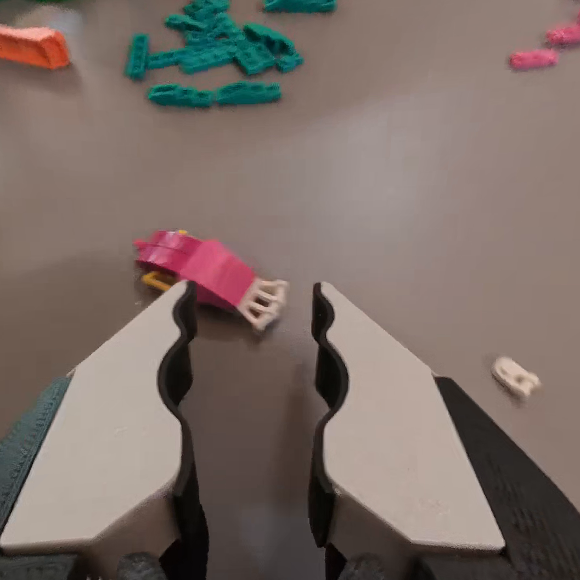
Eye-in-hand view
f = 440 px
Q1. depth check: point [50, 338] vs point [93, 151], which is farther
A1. point [93, 151]

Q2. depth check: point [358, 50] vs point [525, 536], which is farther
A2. point [358, 50]

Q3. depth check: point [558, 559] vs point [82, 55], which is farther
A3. point [82, 55]

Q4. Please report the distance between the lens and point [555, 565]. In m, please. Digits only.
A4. 0.060

